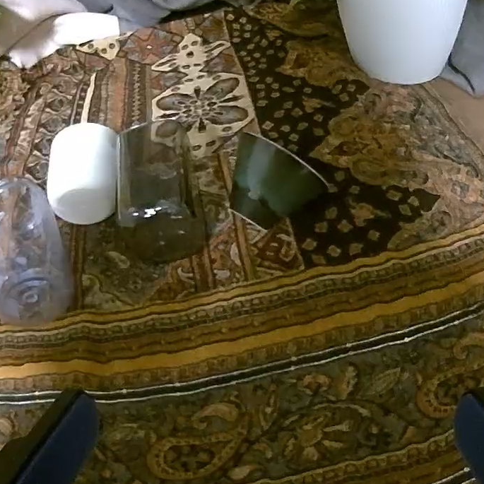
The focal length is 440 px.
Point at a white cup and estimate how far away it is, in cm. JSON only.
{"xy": [85, 152], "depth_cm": 32.0}
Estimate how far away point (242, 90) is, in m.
0.430
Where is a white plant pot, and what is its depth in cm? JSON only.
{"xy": [399, 8], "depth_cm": 32.7}
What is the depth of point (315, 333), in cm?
28.1
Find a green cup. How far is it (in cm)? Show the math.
Pixel: (273, 184)
Edge pixels: (248, 219), (289, 152)
Apparent span = √((289 − 248)² + (219 − 152)²) = 79 px
Actual span ≈ 5.5 cm
Depth = focal length × actual span / apparent span = 440 × 5.5 / 79 = 30.6 cm
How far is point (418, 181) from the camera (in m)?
0.338
